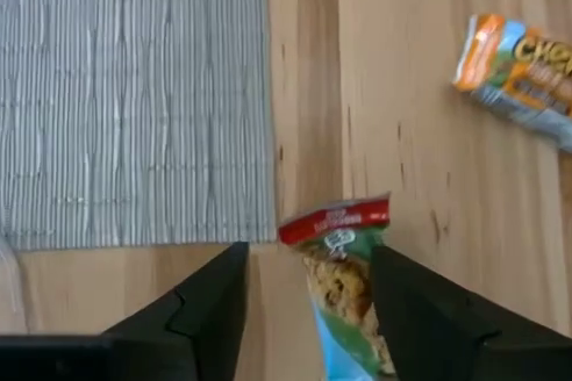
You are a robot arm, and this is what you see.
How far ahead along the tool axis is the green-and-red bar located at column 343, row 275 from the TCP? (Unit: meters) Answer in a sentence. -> Along where the gripper points, the separation between its tips and the green-and-red bar located at column 343, row 275 is 0.022 meters.
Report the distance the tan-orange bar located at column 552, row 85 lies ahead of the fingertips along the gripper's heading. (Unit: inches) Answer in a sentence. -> In the gripper's forward direction, the gap from the tips to the tan-orange bar located at column 552, row 85 measures 2.0 inches.
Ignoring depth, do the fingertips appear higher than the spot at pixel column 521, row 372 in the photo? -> Yes.
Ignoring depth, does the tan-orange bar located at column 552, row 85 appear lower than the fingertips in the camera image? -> No.
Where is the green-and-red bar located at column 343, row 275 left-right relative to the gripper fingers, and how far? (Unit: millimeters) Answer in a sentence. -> The horizontal offset in the image from the tool tip to the green-and-red bar located at column 343, row 275 is 12 millimeters right.
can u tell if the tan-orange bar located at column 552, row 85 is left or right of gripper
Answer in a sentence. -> Measured against the claw, the tan-orange bar located at column 552, row 85 lies right.
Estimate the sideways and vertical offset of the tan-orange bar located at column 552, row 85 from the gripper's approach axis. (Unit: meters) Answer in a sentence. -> To center the tan-orange bar located at column 552, row 85 on the tool axis, the gripper moves 0.091 meters right and 0.048 meters up.
